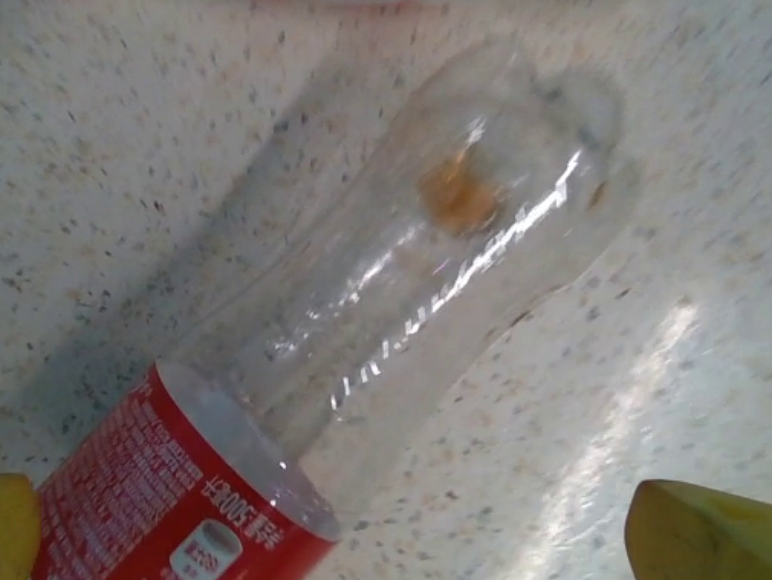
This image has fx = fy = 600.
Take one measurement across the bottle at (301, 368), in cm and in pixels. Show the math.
Actual size ≈ 7.0 cm
Opposite edges: (229, 301), (397, 457)
Size in the image = √((397 - 229)² + (457 - 301)²) = 229 px
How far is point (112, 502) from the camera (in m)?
0.118
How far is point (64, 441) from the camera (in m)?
0.177
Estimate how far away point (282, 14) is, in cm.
18.5
